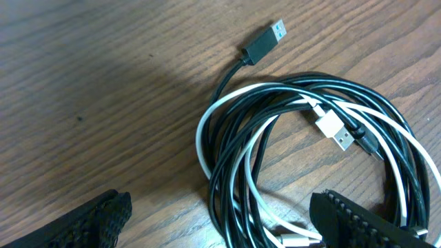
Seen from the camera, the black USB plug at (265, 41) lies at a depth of 16.2 centimeters.
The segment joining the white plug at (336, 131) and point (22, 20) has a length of 22.2 centimeters.
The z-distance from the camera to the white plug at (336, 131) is 14.6 centimeters.
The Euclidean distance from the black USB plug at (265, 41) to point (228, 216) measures 12.2 centimeters.
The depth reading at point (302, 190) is 15.8 centimeters.
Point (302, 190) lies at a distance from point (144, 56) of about 14.7 centimeters.
